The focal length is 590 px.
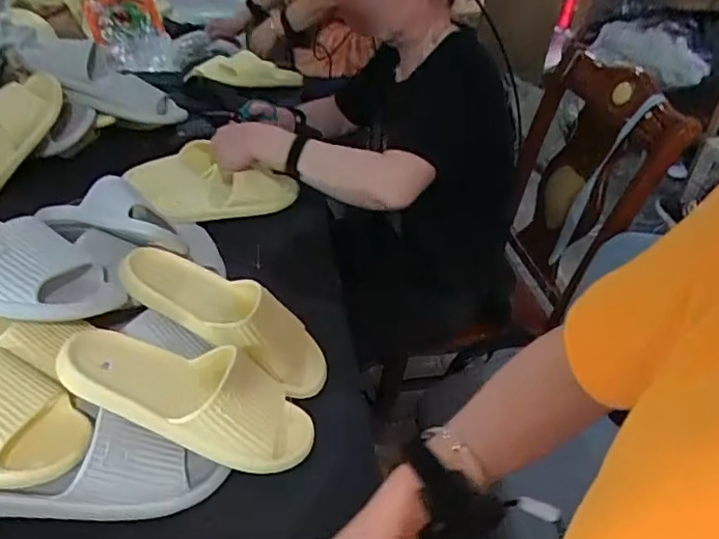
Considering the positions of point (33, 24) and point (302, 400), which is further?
point (33, 24)

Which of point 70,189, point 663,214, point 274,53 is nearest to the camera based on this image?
point 70,189

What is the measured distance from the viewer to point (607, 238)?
3.908 feet

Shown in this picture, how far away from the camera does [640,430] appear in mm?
219

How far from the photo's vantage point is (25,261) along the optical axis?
618 millimetres

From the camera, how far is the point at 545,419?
419mm

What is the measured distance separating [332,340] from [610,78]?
2.576ft

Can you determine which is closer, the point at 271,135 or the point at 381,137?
the point at 271,135

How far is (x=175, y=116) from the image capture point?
118.5 centimetres

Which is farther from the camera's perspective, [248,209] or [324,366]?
[248,209]

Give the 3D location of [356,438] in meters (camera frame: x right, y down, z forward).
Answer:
(-0.004, 0.209, 0.720)

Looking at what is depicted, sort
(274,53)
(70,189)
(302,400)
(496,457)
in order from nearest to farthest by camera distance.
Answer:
1. (496,457)
2. (302,400)
3. (70,189)
4. (274,53)

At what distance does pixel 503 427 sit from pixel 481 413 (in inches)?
0.70

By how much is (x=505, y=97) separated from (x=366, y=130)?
55.1cm

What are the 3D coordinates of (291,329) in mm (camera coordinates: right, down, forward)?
(-84, 73, 716)

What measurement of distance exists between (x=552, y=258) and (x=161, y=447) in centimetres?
102.1

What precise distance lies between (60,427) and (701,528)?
0.547m

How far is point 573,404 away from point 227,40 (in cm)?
215.8

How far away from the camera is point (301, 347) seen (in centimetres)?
72.0

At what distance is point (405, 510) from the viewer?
40.7 cm

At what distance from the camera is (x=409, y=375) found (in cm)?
135.9

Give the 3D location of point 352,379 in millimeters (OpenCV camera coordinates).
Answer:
(-16, 242, 1282)

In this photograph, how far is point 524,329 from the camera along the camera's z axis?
4.468 feet
